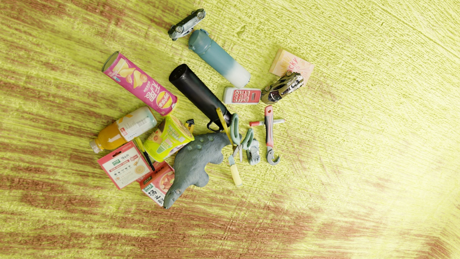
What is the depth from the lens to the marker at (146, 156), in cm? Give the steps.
Edge pixels: (136, 137), (153, 171)
True size parallel to the image plane ≈ 11.6 cm
Apparent size = √((153 - 136)² + (171 - 137)²) = 38 px
Focal length ≈ 330 px
Distance from the camera = focal length · true size / apparent size = 330 · 11.6 / 38 = 100.7 cm
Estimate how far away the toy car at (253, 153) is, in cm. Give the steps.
Edge pixels: (253, 139), (255, 164)
True size parallel to the image plane ≈ 9.2 cm
Apparent size = √((255 - 253)² + (164 - 139)²) = 25 px
Distance from the camera = focal length · true size / apparent size = 330 · 9.2 / 25 = 121.4 cm
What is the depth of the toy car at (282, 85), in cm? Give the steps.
Edge pixels: (262, 101), (300, 74)
True size parallel to the image plane ≈ 15.8 cm
Apparent size = √((300 - 262)² + (101 - 74)²) = 47 px
Distance from the camera = focal length · true size / apparent size = 330 · 15.8 / 47 = 110.9 cm
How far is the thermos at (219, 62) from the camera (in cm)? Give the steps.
Edge pixels: (191, 33), (245, 85)
True size parallel to the image plane ≈ 22.0 cm
Apparent size = √((245 - 191)² + (85 - 33)²) = 75 px
Distance from the camera = focal length · true size / apparent size = 330 · 22.0 / 75 = 96.8 cm
